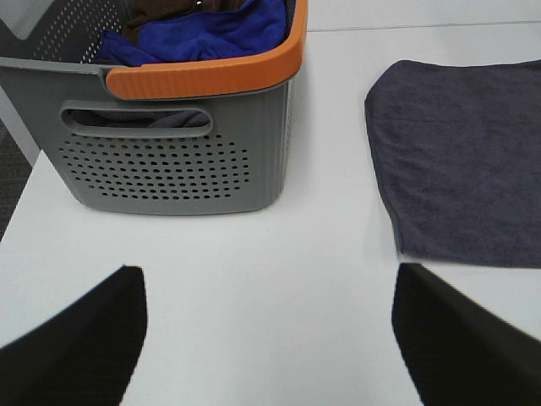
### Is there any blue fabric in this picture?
Yes, there is some blue fabric in the basket.

### Along the viewing direction, how far away is the grey perforated basket at pixel x=178, y=161 in centimeters? Just the number.
37.4

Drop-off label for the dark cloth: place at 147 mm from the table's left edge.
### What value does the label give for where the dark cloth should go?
147 mm

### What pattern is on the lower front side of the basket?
Rows of small holes

### Pick the nearer of the spot at x=56, y=338 and the spot at x=211, y=96.
spot at x=56, y=338

### How much deeper does the spot at x=327, y=31 sit in the image than the spot at x=510, y=134 in centimeters? Just the number.
17.7

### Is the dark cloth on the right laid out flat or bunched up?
It is laid out flat on the table.

### Please tell me the depth of the spot at x=512, y=94 as seen from the camera. I need it in centimeters. Just the number.
57.8

